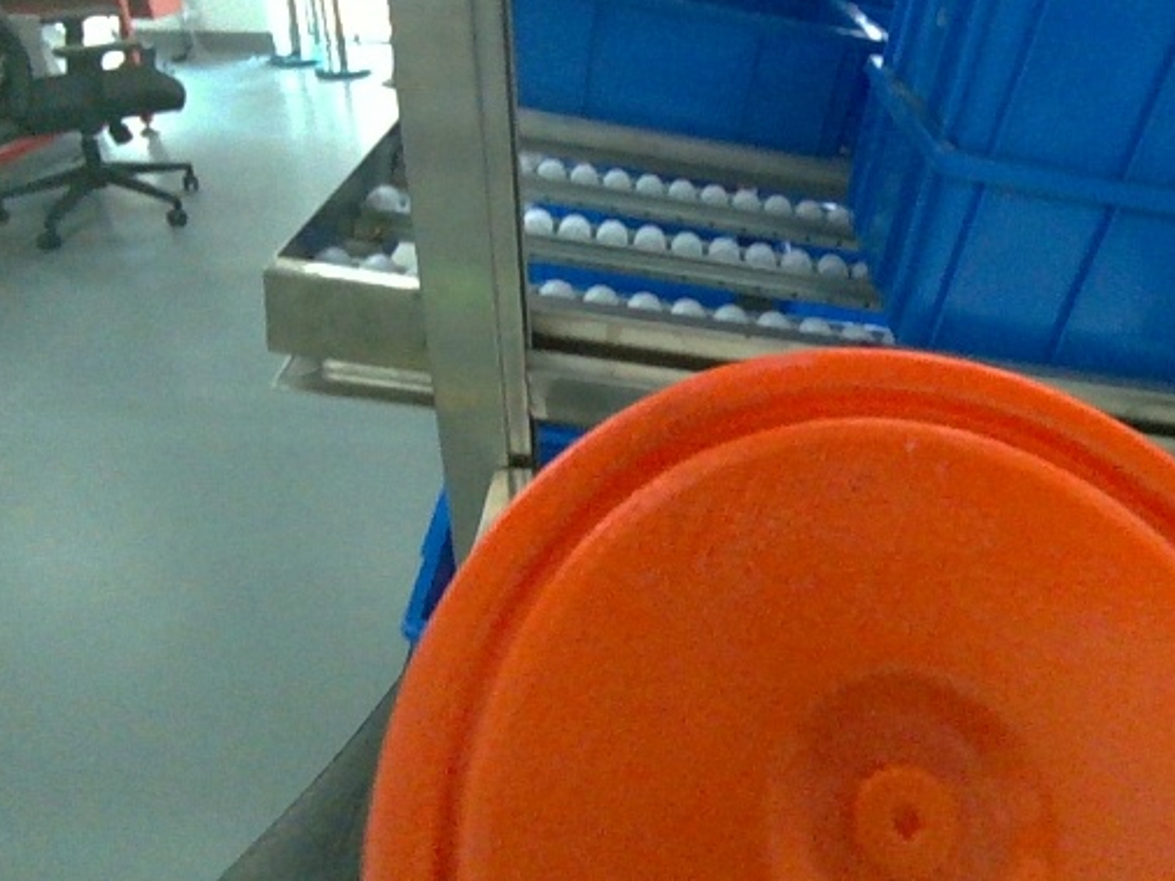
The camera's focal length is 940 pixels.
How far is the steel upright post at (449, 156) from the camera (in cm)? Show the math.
True size: about 6.5 cm
Endpoints: (406, 161), (515, 149)
Size in the image = sqrt((515 - 406)^2 + (161 - 149)^2) = 110 px
Distance from the camera = focal length * true size / size in the image = 940 * 6.5 / 110 = 55.5 cm
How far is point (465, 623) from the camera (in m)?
0.080
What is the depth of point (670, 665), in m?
0.080
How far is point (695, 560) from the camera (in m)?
0.082
